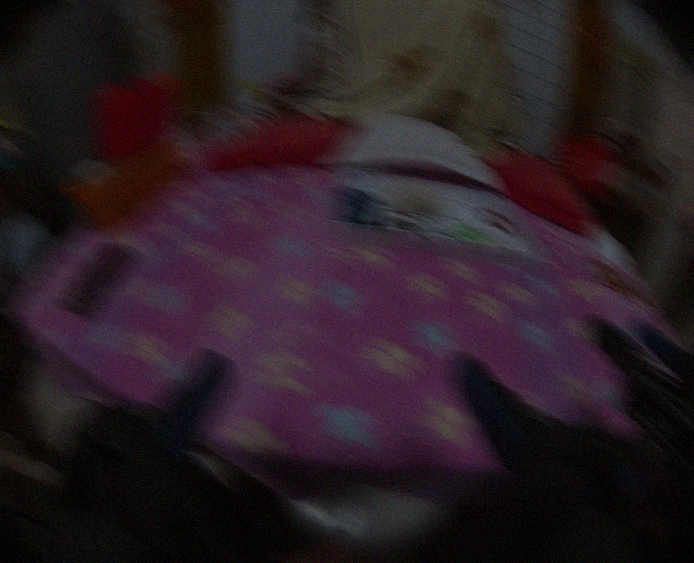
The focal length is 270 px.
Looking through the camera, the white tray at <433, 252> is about 37.1 centimetres away.
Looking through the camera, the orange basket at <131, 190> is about 40.0 centimetres away.
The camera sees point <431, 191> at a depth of 46.5 centimetres.
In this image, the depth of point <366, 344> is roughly 26.5 centimetres.
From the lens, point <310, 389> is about 22.6 centimetres away.
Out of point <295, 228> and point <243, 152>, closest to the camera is point <295, 228>.
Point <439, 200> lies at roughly 44.9 centimetres from the camera.
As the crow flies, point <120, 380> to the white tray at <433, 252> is 43.4 centimetres.
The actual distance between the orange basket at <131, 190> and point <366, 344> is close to 54.1 centimetres.
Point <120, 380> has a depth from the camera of 20.2 centimetres.
